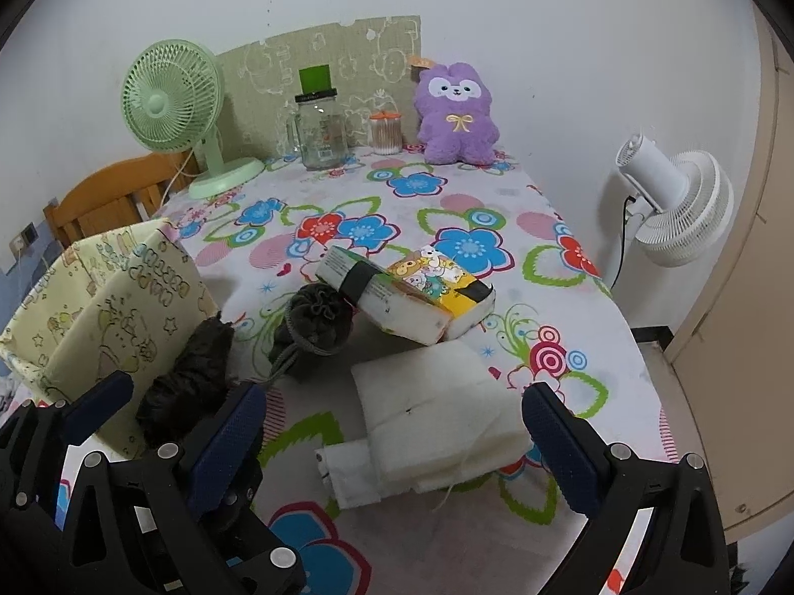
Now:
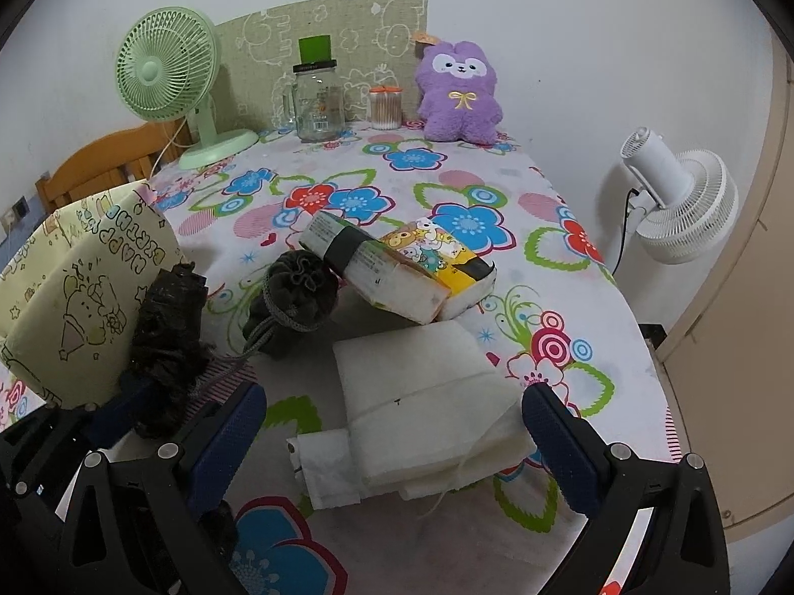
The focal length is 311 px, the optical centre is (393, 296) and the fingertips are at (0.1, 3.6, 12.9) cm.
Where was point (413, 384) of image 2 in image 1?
[422, 396]
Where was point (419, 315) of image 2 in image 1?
[425, 337]
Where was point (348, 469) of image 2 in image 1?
[369, 473]
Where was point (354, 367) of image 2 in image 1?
[370, 385]
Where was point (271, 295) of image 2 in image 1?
[294, 324]
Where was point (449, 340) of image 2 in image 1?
[454, 357]
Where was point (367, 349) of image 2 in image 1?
[381, 369]
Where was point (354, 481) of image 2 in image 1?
[374, 482]
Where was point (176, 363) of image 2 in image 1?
[202, 386]
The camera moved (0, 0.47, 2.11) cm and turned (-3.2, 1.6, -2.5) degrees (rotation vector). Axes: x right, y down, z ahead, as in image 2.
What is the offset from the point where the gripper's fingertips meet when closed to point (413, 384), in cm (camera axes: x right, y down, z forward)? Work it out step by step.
Match in image 1: (422, 396)
Lens distortion: small
With the camera's turn undone = (422, 396) rotated by (3.2, -1.6, 2.5) degrees = (409, 378)
Parallax in y = 378 - 384 = -6 px, too small to triangulate
Depth ~ 12.3 cm
Right of the camera = (x - centre x) * depth / focal length = (413 - 393) * 12.3 / 311 = 0.8 cm
Down from the camera = (y - centre y) * depth / focal length = (384 - 296) * 12.3 / 311 = 3.5 cm
Offset = (right, down, depth) - fingertips = (0.8, 3.5, 12.3) - (0.1, 3.6, 12.9) = (0.7, -0.1, -0.6) cm
Between the fingers? yes
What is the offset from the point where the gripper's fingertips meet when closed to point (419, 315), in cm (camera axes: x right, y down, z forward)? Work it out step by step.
Match in image 1: (425, 337)
Lens distortion: small
With the camera's turn undone = (425, 337) rotated by (3.2, -1.6, 2.5) degrees = (415, 321)
Parallax in y = 321 - 315 = 6 px, too small to triangulate
Depth ~ 15.2 cm
Right of the camera = (x - centre x) * depth / focal length = (419 - 393) * 15.2 / 311 = 1.3 cm
Down from the camera = (y - centre y) * depth / focal length = (315 - 296) * 15.2 / 311 = 0.9 cm
Offset = (right, down, depth) - fingertips = (1.3, 0.9, 15.2) - (0.1, 3.6, 12.9) = (1.2, -2.7, 2.3) cm
Between the fingers? no
